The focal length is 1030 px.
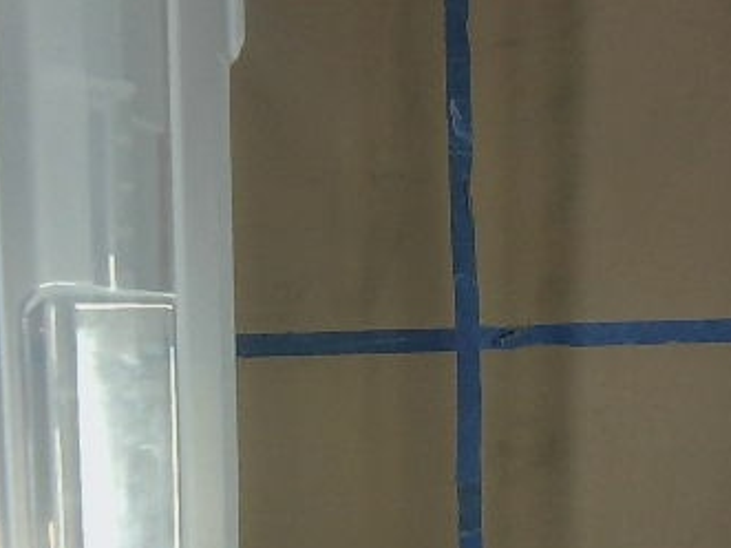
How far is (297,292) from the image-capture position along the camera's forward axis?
43.2 centimetres

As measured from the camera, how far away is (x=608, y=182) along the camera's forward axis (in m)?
0.42

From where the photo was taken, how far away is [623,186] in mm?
421

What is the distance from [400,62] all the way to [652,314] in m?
0.15

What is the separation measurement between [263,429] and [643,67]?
21.7 cm

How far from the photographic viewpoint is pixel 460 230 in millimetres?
426

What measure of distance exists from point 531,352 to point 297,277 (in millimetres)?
103

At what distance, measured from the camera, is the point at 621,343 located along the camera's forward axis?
1.390 ft

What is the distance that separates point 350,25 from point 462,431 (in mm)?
173

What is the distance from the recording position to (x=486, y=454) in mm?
430

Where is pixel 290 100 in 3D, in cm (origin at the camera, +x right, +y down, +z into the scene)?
(-3.0, -7.0, 42.8)

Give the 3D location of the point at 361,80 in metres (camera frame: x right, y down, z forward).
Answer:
(-0.001, -0.078, 0.426)

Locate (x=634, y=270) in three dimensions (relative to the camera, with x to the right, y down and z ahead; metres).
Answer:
(0.112, -0.002, 0.422)

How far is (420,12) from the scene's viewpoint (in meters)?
0.42

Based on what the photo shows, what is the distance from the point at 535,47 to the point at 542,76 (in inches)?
0.46

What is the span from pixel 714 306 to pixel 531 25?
13.7cm

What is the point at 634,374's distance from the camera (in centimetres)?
42.4

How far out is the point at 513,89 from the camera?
16.61 inches
